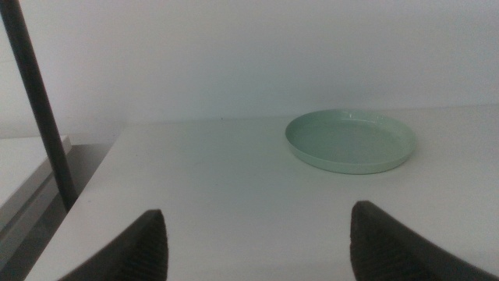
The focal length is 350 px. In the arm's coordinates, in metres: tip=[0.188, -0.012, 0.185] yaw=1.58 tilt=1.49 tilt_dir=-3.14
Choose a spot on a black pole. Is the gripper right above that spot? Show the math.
Black pole: at (12, 18)
Going straight down, the gripper lands: below the image
Gap right in the image: about -0.234 m
Gap up in the image: about 0.273 m
Image right, in the arm's axes = (cos(yaw), sin(yaw)) = (cos(1.58), sin(1.58)) = (-0.009, 1.000)
Image up, in the arm's axes = (-sin(yaw), cos(yaw)) = (-1.000, -0.009)
Move = gap right * image right + gap up * image up = -0.234 * (-0.009, 1.000) + 0.273 * (-1.000, -0.009) = (-0.271, -0.236) m
New position = tip + move = (0.188, -0.012) + (-0.271, -0.236) = (-0.083, -0.248) m
Distance to move = sqrt((-0.271)^2 + (-0.236)^2) = 0.359 m
Lined up (within 0.02 m)? 0.359 >= 0.02, so no
